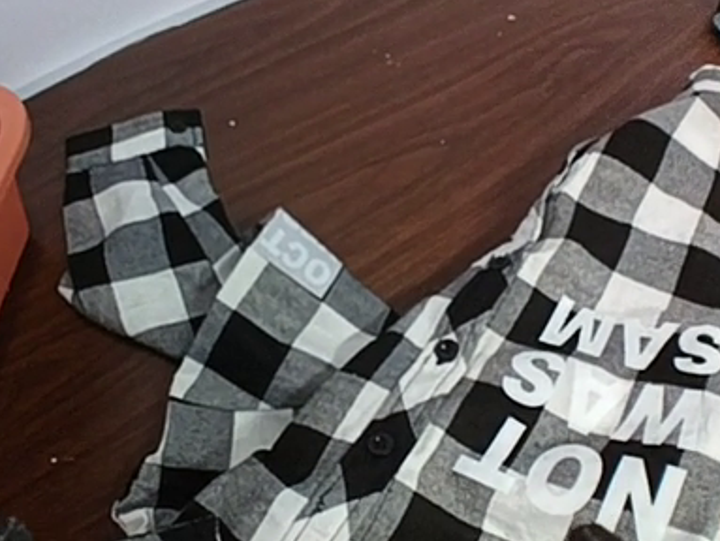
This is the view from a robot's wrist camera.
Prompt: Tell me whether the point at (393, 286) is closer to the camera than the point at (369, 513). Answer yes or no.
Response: No

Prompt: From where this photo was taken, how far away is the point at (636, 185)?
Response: Approximately 15.0 inches

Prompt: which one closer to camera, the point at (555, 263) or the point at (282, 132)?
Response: The point at (555, 263)

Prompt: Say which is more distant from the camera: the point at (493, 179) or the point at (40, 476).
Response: The point at (493, 179)

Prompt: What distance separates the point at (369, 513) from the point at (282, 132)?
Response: Approximately 11.1 inches

